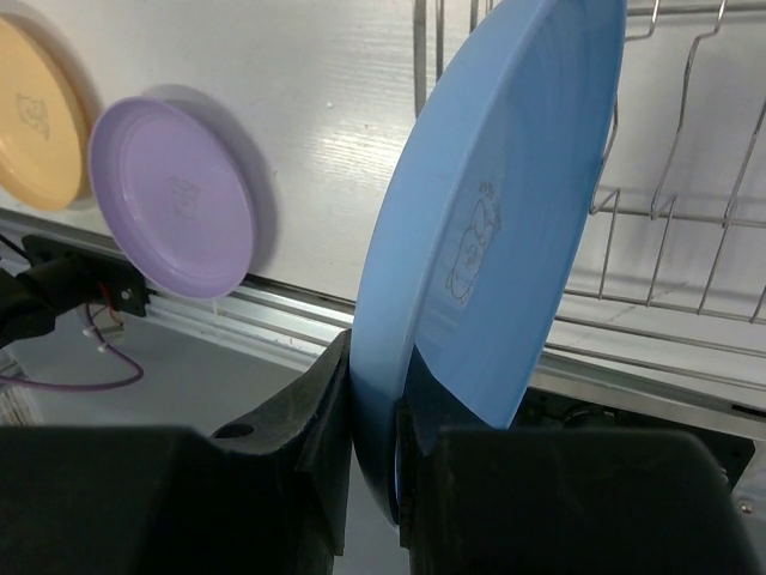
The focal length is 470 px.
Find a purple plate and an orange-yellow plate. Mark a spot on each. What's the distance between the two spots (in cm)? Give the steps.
Purple plate: pixel (171, 194), depth: about 47.4 cm
Orange-yellow plate: pixel (43, 132), depth: about 50.6 cm
Offset in the image plane: about 17.3 cm
Depth offset = 50.6 - 47.4 = 3.2 cm
Distance = sqrt(offset in the image plane^2 + depth offset^2) = sqrt(17.3^2 + 3.2^2) = 17.6 cm
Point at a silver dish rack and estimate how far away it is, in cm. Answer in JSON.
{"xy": [658, 209], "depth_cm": 30.5}
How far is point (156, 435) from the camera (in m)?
0.034
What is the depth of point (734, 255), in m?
0.300
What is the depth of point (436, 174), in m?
0.090
